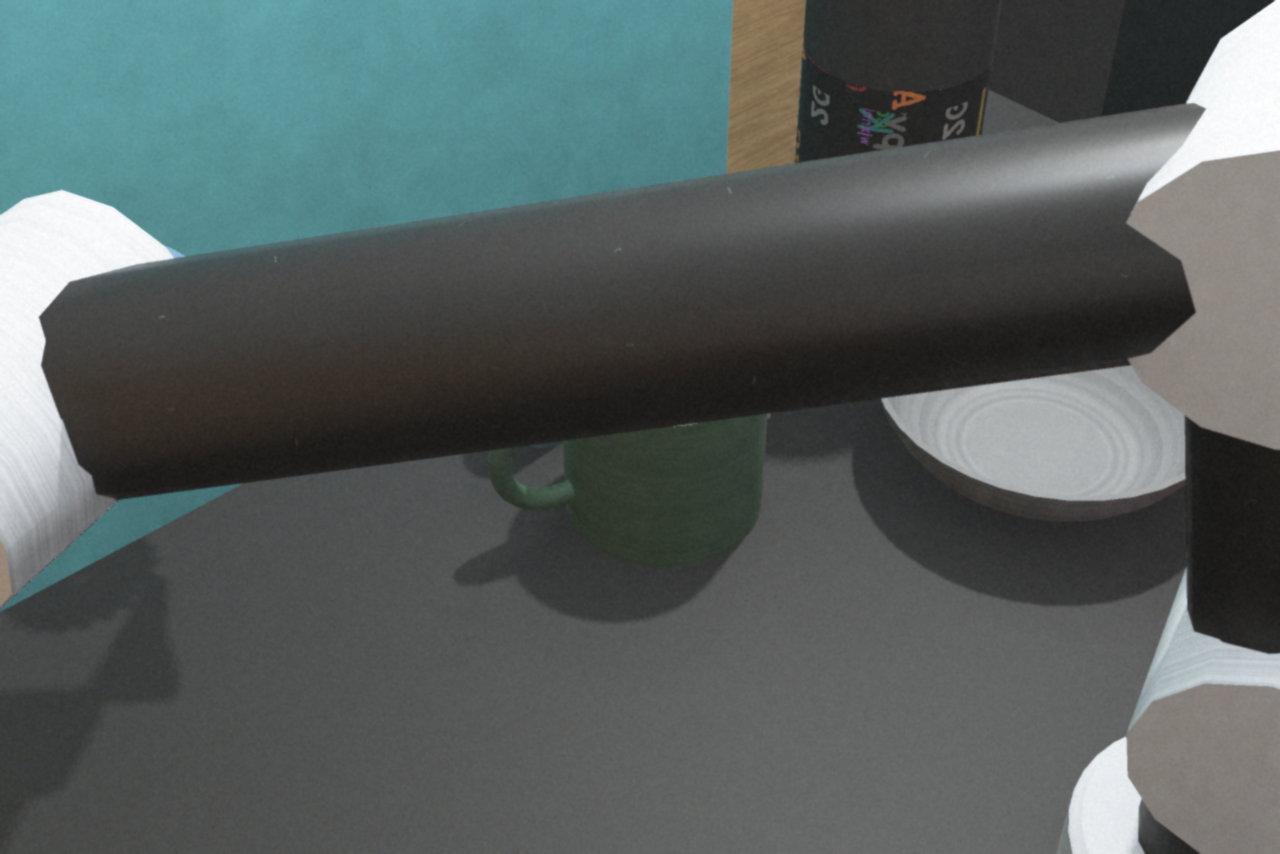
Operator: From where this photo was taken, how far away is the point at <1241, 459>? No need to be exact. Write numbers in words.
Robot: four hundred thirty-two millimetres
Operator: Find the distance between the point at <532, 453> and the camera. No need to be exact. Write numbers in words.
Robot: seven hundred seventy millimetres
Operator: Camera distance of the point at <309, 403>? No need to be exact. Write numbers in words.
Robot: four hundred eighteen millimetres
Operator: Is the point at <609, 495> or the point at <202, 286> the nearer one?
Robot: the point at <202, 286>
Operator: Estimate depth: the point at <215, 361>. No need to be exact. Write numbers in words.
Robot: four hundred eighteen millimetres
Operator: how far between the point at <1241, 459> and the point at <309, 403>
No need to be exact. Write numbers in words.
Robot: two hundred forty-seven millimetres
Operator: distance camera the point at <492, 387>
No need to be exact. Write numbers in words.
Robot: four hundred thirteen millimetres
